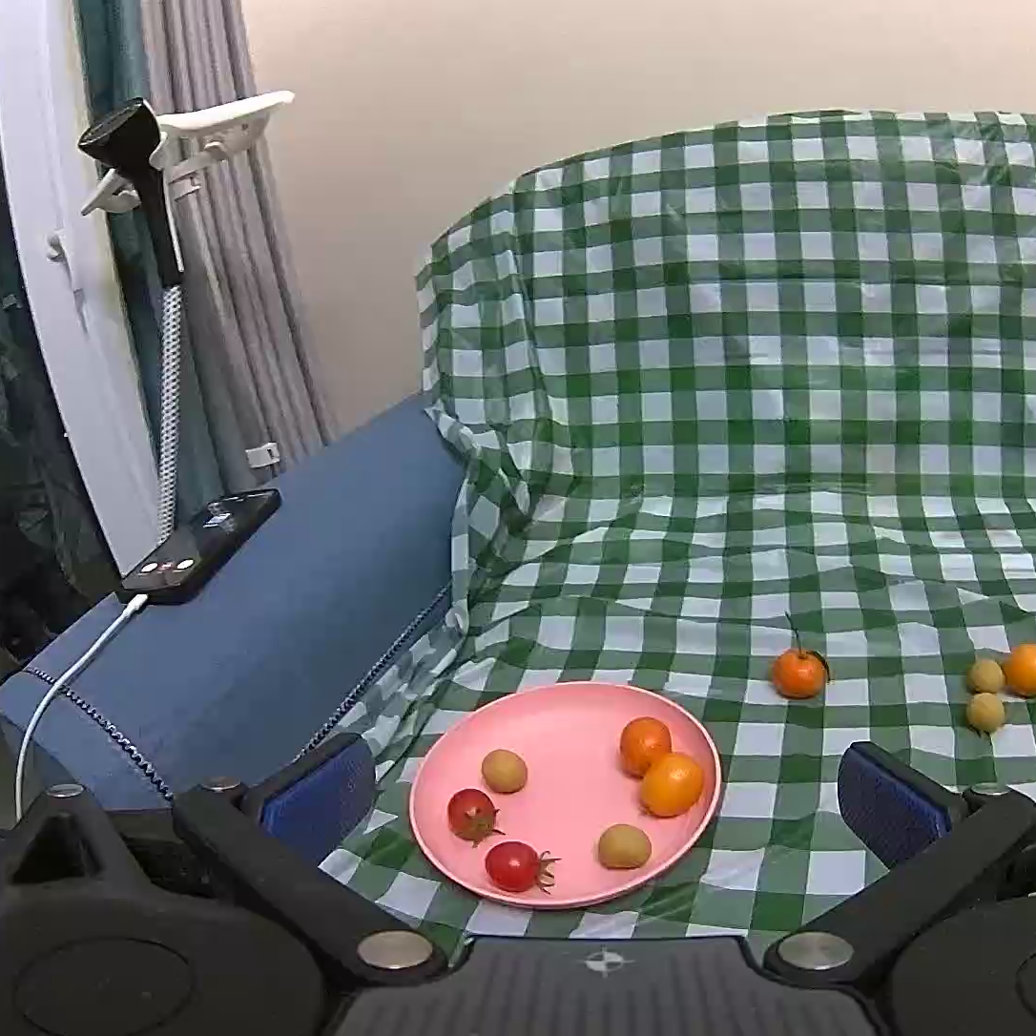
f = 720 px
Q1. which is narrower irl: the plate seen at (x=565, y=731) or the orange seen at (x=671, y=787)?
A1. the orange

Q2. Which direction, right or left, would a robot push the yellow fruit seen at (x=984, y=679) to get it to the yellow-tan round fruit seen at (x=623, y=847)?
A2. left

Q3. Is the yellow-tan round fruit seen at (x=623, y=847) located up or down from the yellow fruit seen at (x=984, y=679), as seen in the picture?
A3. down

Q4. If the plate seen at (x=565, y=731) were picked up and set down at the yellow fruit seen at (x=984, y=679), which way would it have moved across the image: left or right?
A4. right

